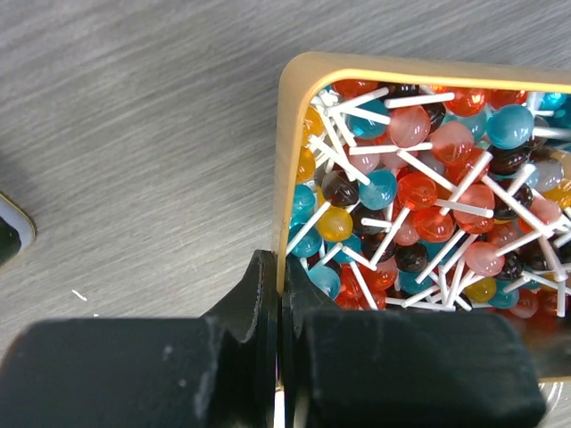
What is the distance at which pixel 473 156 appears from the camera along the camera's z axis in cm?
15.6

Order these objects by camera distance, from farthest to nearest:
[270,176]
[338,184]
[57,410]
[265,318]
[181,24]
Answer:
[270,176] > [181,24] > [338,184] > [265,318] > [57,410]

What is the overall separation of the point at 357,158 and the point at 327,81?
0.227ft

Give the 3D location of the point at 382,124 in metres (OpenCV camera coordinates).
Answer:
(0.041, -0.039, 0.150)

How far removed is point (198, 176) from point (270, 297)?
13.2 centimetres

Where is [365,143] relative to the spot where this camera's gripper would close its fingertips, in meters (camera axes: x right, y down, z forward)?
(0.039, -0.051, 0.009)

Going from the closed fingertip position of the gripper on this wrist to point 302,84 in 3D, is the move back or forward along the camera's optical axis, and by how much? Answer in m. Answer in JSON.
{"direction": "back", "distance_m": 0.046}

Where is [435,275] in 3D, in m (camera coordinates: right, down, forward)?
(0.077, 0.031, 0.180)

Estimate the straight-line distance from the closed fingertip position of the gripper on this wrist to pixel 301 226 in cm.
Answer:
2.2

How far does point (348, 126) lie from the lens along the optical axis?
155 mm

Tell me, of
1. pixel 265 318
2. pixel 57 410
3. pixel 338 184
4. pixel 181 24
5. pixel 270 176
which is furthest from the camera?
pixel 270 176

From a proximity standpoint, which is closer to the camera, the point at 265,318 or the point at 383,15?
the point at 265,318

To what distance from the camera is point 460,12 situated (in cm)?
19.4

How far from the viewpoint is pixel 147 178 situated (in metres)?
0.206

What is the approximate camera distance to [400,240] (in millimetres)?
177

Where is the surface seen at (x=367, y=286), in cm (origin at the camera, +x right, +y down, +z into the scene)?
(4.1, 3.6, 17.9)

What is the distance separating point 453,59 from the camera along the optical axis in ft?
0.667

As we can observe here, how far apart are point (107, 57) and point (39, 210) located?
98mm

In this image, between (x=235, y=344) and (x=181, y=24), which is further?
(x=181, y=24)

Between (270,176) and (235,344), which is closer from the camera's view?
(235,344)

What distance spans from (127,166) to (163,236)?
1.88 inches

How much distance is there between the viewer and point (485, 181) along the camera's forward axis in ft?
0.524

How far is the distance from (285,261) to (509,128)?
4.44 inches

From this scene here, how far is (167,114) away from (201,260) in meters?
0.093

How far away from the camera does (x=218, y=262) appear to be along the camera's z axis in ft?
0.754

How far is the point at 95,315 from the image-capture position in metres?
0.233

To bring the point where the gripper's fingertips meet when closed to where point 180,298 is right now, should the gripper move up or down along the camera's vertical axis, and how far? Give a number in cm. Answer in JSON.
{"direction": "down", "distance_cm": 3.7}
